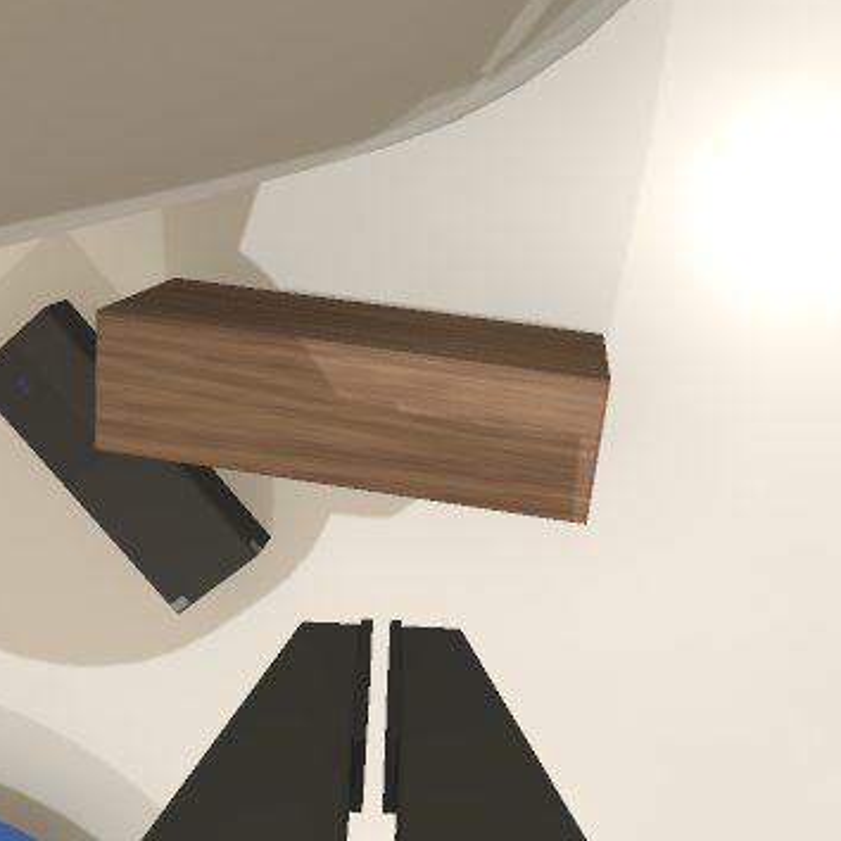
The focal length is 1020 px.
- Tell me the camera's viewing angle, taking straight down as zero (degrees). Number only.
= 18
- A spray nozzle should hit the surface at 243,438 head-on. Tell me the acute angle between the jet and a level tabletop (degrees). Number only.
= 90
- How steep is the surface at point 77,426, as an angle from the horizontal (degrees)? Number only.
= 0
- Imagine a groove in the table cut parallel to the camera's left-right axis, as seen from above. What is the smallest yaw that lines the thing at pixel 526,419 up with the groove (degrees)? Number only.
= 6
